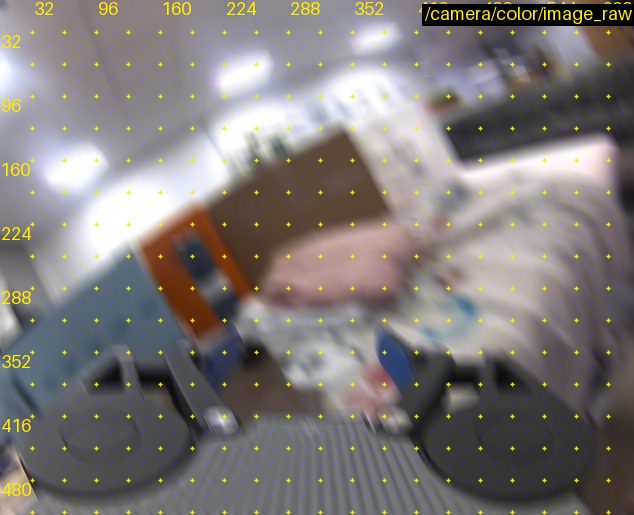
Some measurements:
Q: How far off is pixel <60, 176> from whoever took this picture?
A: 7.9 feet
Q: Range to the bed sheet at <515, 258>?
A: 0.8 feet
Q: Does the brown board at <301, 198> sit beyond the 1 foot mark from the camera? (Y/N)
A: Y
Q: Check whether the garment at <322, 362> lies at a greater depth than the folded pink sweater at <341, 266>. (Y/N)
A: N
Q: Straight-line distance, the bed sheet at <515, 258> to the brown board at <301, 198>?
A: 1.8 feet
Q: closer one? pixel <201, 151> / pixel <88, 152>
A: Pixel <88, 152>
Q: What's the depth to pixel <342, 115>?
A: 14.5 feet
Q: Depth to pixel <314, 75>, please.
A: 13.9 feet
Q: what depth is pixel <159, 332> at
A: 2.1 feet
